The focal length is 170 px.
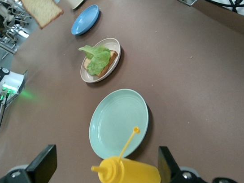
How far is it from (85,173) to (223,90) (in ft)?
1.348

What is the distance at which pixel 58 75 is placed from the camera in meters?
0.861

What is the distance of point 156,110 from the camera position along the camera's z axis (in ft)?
1.445

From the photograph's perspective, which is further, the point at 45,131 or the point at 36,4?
the point at 36,4

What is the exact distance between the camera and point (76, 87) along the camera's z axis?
71.3 cm

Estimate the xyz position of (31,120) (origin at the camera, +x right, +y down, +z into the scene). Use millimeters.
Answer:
(-429, 137, 819)

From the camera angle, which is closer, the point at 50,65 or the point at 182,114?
the point at 182,114

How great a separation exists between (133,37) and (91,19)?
37.1 centimetres

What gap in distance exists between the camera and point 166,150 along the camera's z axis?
0.451 ft

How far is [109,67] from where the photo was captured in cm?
61.9

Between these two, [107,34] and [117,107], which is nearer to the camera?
[117,107]

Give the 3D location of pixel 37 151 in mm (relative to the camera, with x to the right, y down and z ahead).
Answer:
(-333, 236, 678)

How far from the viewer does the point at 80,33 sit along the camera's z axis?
882 millimetres

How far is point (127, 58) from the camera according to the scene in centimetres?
59.8

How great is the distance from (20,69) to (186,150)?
4.292 ft

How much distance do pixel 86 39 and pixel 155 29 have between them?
0.400 meters

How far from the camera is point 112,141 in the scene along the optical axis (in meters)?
0.471

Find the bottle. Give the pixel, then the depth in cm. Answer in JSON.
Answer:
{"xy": [130, 173], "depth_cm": 28.9}
